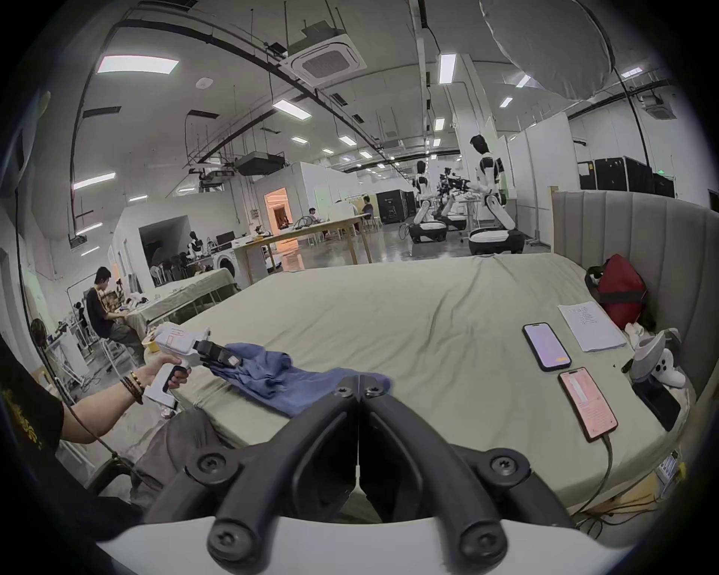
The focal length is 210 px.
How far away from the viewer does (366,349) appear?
1.686ft

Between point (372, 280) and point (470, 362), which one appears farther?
point (372, 280)

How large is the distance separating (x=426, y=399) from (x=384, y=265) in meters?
0.974

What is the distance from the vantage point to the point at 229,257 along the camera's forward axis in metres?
2.648

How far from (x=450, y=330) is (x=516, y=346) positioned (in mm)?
176

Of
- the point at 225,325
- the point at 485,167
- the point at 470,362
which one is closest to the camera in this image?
the point at 470,362

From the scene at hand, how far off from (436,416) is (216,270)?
244.8cm

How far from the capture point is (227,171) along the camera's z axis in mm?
6007

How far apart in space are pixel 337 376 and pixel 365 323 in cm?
24.9

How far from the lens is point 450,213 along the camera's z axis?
4.643 metres

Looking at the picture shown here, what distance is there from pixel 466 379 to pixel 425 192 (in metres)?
3.797

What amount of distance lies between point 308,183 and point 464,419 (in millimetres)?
8008

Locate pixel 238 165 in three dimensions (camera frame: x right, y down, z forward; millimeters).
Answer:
(-3930, -3968, 5439)

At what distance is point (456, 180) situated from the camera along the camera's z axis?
6.652 feet

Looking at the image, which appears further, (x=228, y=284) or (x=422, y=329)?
(x=228, y=284)

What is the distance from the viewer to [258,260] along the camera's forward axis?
299.3 cm

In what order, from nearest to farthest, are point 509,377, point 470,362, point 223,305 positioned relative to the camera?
point 509,377
point 470,362
point 223,305

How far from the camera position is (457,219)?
4.330 m

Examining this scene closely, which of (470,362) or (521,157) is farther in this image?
(521,157)

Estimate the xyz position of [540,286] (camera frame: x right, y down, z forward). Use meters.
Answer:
(0.644, -0.003, 0.579)

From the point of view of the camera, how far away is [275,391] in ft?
1.277

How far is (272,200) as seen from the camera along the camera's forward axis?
24.265 feet

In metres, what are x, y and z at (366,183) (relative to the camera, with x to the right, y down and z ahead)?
(0.293, -4.286, 8.043)
